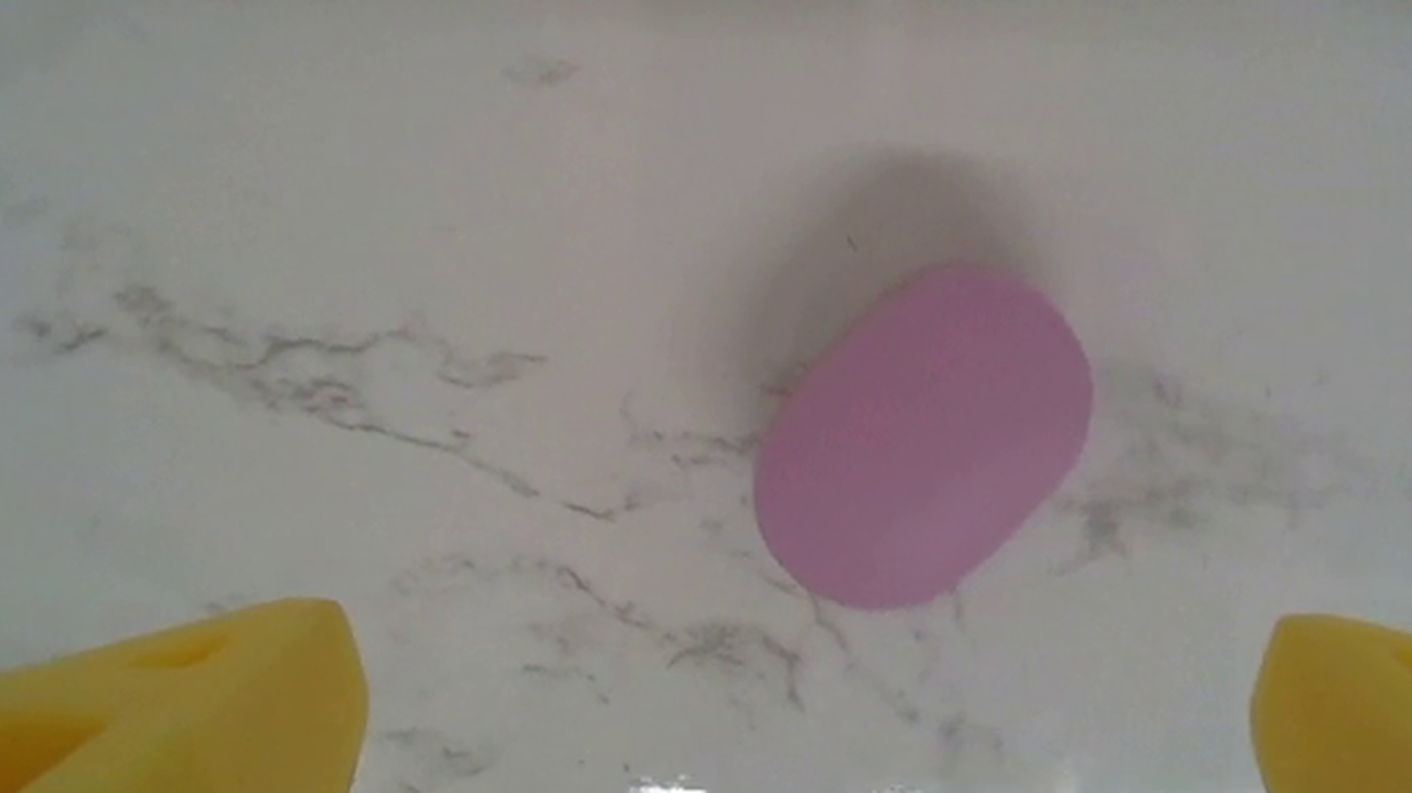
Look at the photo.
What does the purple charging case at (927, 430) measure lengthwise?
0.059 meters

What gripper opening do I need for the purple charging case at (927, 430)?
0.041 meters

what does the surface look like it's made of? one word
marble

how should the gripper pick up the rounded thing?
gently, across its narrower sides

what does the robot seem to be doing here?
It seems to be moving in with open jaws to grasp a smooth purple oval object.

